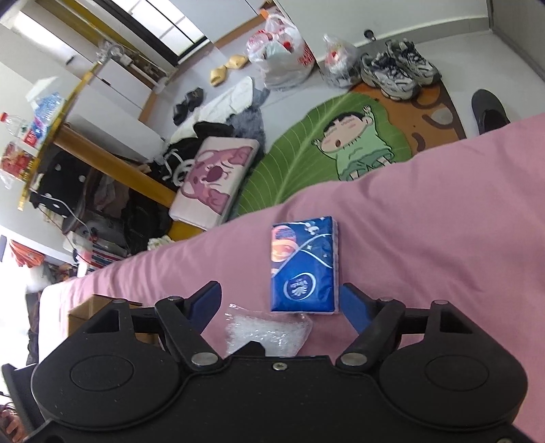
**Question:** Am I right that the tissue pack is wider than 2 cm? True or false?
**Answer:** true

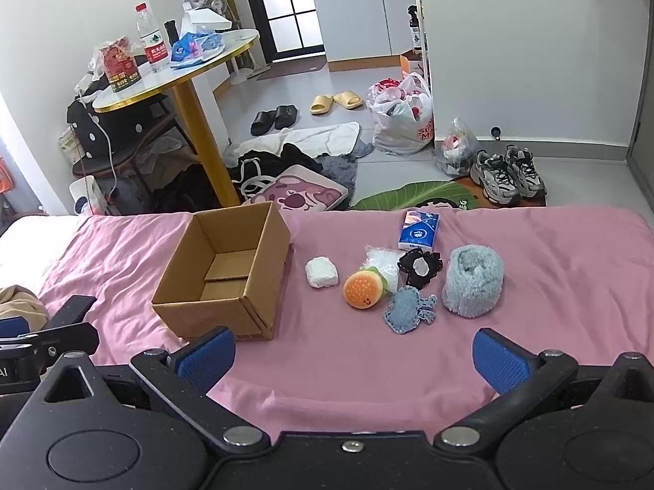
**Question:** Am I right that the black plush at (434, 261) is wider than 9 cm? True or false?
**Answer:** false

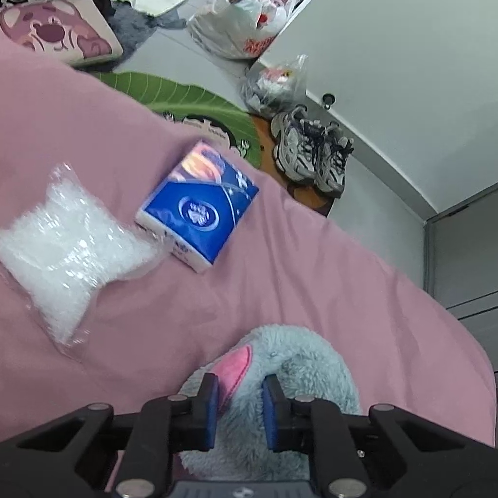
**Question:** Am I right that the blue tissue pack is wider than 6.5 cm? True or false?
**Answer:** false

